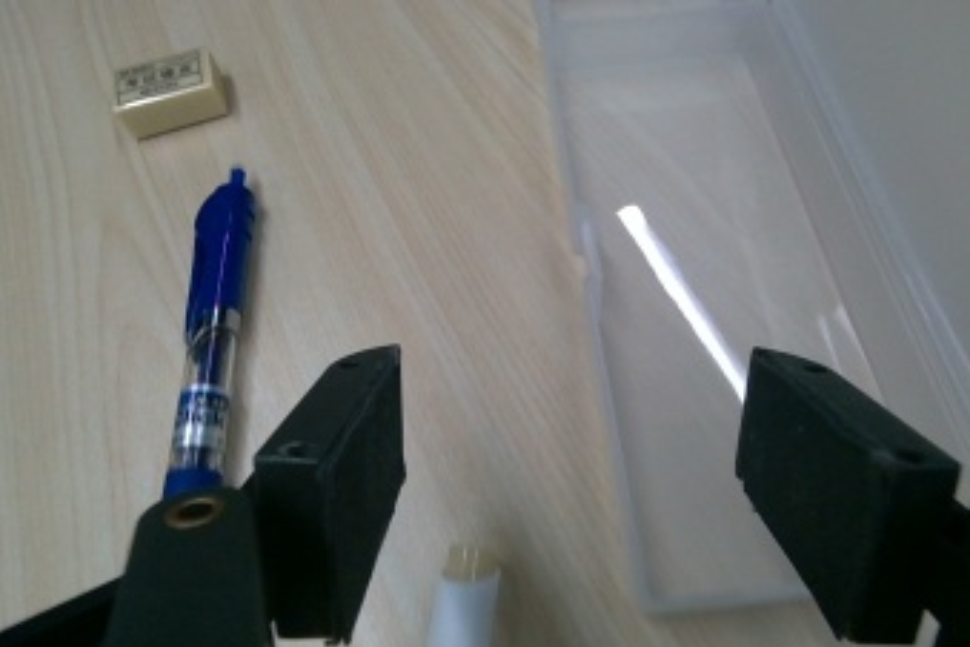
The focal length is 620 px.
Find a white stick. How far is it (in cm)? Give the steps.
Pixel: (462, 625)
Edge pixels: (432, 613), (494, 621)
Span in the image = sqrt((494 - 432)^2 + (621 - 613)^2) = 63 px
Real span: about 1.2 cm
Distance from the camera = focal length * real span / span in the image = 620 * 1.2 / 63 = 11.8 cm
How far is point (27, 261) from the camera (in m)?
0.183
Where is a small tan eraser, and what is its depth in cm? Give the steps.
Pixel: (170, 93)
Edge pixels: (112, 109), (223, 80)
Span in the image = sqrt((223 - 112)^2 + (109 - 80)^2) = 115 px
Real span: about 3.5 cm
Distance from the camera = focal length * real span / span in the image = 620 * 3.5 / 115 = 18.9 cm
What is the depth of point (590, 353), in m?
0.159
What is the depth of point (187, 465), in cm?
13.9
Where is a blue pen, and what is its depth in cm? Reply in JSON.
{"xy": [210, 350], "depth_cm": 15.5}
